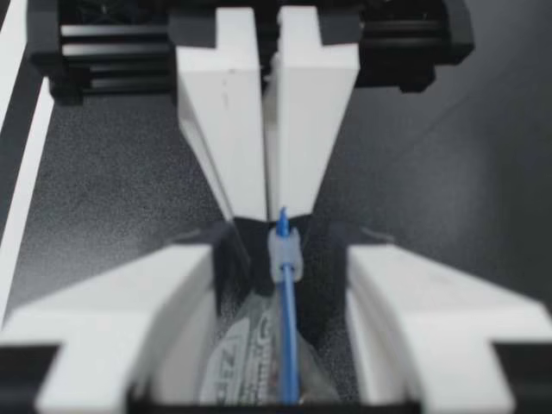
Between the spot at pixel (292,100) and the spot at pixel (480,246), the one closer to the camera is the spot at pixel (292,100).
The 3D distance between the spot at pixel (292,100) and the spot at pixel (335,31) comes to 0.024 meters.
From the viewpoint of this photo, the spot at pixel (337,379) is 0.283 meters away.
